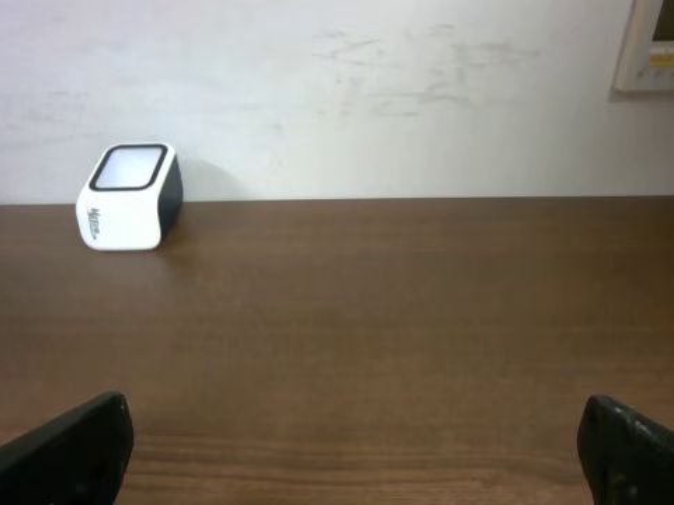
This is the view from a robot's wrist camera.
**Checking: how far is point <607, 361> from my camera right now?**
About 34.1cm.

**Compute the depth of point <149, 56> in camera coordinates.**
About 55.2cm.

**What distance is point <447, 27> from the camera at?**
About 52.6cm.

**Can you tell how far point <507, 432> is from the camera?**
About 28.8cm.

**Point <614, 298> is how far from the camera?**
About 41.2cm.

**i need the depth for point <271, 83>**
About 56.3cm.

